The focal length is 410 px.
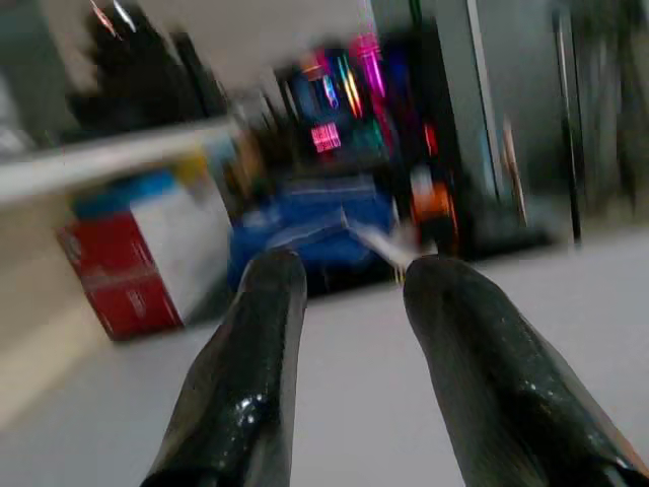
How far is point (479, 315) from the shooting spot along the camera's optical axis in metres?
0.070

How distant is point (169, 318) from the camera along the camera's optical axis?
0.747 m

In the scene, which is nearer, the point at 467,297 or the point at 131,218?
the point at 467,297

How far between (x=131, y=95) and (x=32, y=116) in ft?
0.610

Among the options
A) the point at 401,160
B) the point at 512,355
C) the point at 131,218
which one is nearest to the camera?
the point at 512,355

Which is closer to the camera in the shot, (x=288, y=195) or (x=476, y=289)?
(x=476, y=289)

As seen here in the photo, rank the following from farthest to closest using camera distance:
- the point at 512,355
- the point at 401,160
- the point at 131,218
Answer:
1. the point at 401,160
2. the point at 131,218
3. the point at 512,355

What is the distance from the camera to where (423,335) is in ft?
0.300

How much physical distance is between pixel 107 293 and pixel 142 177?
22.5 centimetres

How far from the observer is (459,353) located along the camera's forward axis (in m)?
0.069

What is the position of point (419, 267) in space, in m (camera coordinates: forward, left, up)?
(0.093, -0.021, -0.007)

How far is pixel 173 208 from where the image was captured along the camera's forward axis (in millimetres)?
796

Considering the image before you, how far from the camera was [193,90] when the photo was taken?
957mm

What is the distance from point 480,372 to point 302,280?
42 mm

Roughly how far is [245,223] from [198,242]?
0.510 feet

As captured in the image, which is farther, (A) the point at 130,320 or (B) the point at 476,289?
(A) the point at 130,320

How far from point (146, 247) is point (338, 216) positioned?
1.121ft

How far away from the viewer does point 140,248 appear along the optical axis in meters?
0.722

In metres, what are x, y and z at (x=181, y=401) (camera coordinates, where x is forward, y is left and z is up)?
(0.061, 0.021, -0.024)

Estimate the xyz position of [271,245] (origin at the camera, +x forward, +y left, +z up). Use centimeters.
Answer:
(67.1, 8.7, -1.0)

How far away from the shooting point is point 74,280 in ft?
2.477

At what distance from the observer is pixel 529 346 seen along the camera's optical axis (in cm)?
6.3
